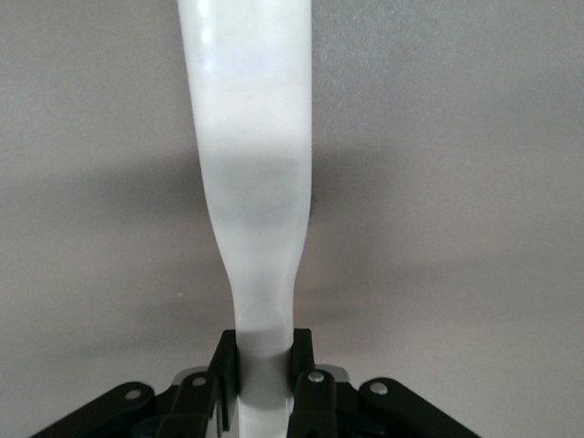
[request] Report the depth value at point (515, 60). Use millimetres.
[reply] 151 millimetres.
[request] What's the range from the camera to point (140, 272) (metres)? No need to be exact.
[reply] 0.19 metres.
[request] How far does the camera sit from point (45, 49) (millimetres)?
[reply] 154 millimetres.
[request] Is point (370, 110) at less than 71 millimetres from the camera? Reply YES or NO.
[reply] NO.
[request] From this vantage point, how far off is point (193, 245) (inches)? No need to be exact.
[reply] 7 inches.
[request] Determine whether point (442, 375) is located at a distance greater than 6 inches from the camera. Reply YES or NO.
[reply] YES.
